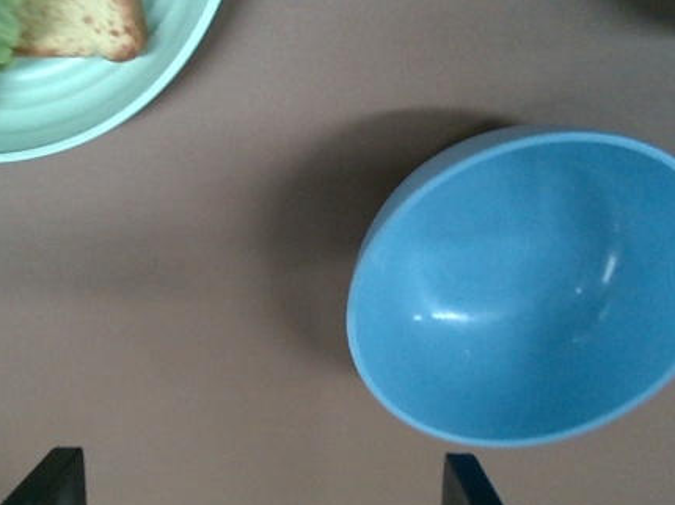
- Distance, point (55,344) to point (443,301)?
Options: 0.666 metres | 0.183 metres | 0.349 metres
- 0.183 metres
- Distance of point (443,301) from the lens?
Options: 0.168 metres | 0.103 metres | 0.443 metres | 0.273 metres
- 0.273 metres
- Which is the closer of the two, point (479,301) or point (195,71)?
Options: point (195,71) | point (479,301)
- point (195,71)
